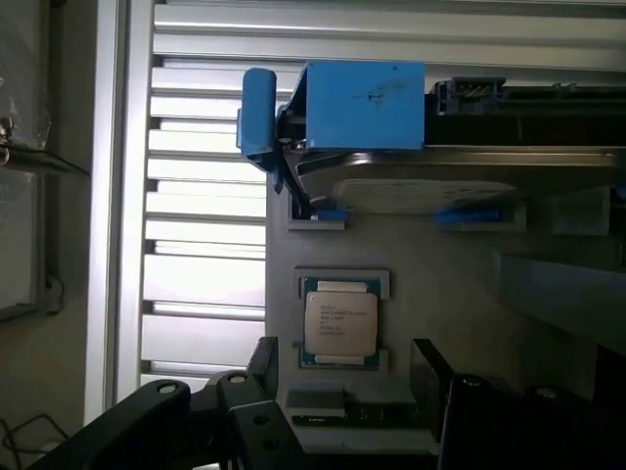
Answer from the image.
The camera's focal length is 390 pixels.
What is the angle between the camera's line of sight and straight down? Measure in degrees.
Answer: 4
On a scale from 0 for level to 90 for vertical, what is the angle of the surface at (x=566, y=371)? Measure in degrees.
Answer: 0
